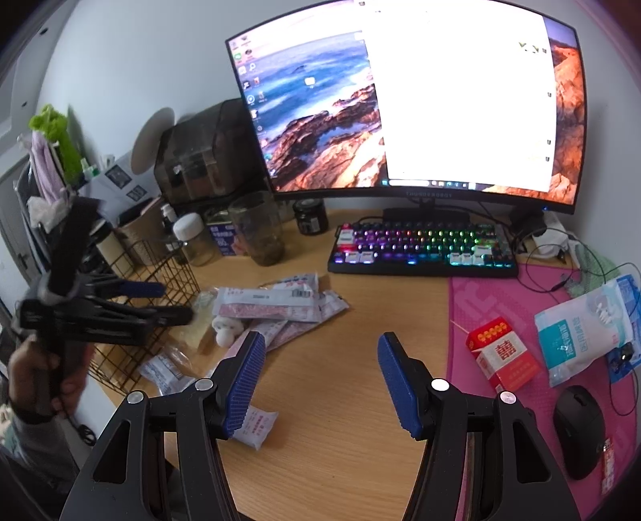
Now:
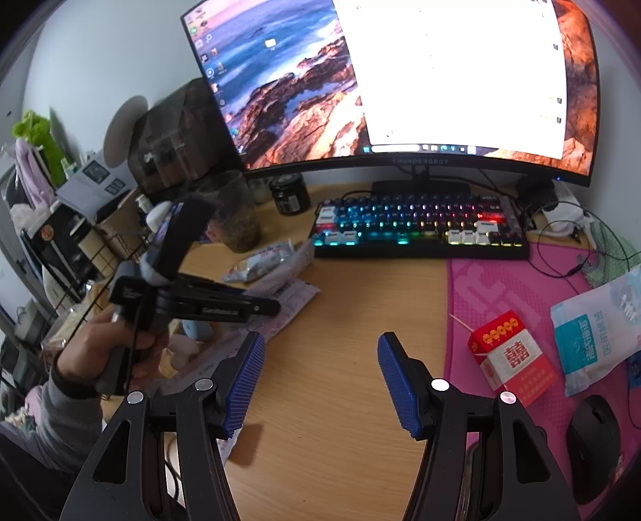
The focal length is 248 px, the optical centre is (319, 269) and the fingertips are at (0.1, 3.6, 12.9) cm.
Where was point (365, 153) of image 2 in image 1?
[383, 186]
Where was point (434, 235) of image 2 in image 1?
[438, 257]
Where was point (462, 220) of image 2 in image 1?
[462, 245]
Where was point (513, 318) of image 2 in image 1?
[502, 322]
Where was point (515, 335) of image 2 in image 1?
[504, 335]
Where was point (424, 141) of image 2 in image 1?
[433, 178]
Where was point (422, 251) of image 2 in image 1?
[427, 270]
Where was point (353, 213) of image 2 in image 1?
[369, 236]
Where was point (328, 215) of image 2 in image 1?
[347, 237]
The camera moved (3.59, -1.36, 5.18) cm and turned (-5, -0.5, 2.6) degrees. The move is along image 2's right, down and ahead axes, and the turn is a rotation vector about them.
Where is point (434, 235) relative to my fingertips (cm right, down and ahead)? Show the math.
Match in image 1: (438, 257)
Lens distortion: small
Corrected for the turn = (438, 257) rotated by (5, 0.5, -2.6) degrees = (441, 230)
Shift in x = 441 - 434 = 7 px, too small to triangulate
Depth by eye ≈ 28.7 cm
Right of the camera ≈ 14.5 cm
Down from the camera ≈ -4.3 cm
Offset = (right, down, depth) - fingertips = (14.5, -4.3, 28.7) - (0.1, 3.6, 12.9) = (14.4, -7.9, 15.8) cm
If I closed now, would that point be between the fingertips? no
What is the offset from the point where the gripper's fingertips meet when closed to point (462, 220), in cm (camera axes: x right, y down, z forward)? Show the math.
Match in image 1: (462, 245)
Lens distortion: too large to triangulate
Depth by eye ≈ 28.3 cm
Right of the camera ≈ 18.8 cm
Down from the camera ≈ -6.5 cm
Offset = (right, down, depth) - fingertips = (18.8, -6.5, 28.3) - (0.1, 3.6, 12.9) = (18.7, -10.1, 15.4) cm
If I closed now, would that point be between the fingertips? no
